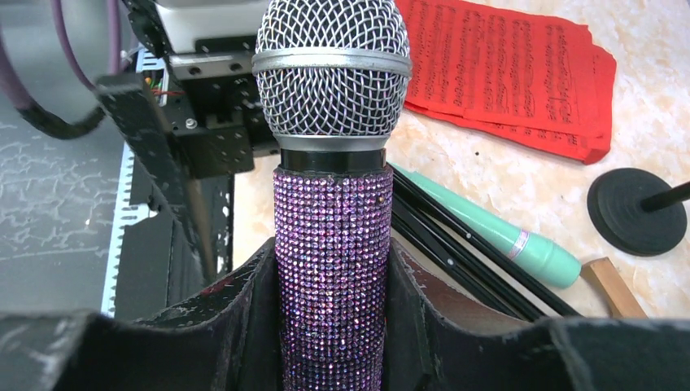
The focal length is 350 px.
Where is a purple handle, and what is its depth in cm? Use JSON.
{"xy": [331, 207], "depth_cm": 11.0}
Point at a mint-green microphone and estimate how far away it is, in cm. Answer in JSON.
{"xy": [533, 250], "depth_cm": 34.9}
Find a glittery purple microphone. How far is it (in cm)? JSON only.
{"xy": [331, 63], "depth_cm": 10.0}
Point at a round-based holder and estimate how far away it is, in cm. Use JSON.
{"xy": [638, 216], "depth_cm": 40.5}
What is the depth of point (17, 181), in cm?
40.1
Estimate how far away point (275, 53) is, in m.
0.10
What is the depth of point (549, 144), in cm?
43.9
